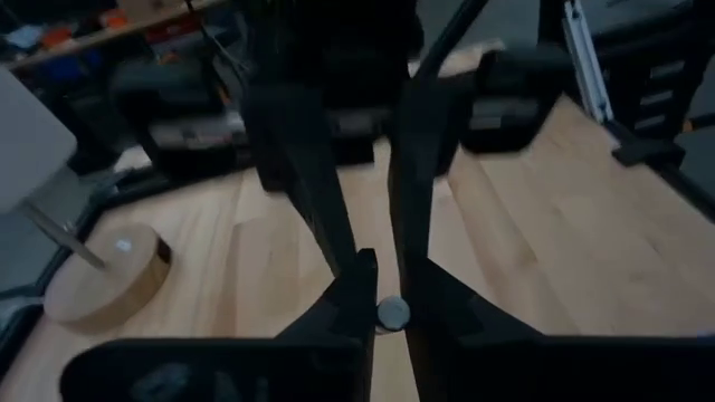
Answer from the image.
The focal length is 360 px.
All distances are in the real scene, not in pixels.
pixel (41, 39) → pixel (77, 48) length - 26.4 centimetres.
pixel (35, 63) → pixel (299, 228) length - 281.8 centimetres.
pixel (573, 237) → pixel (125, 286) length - 46.8 centimetres.
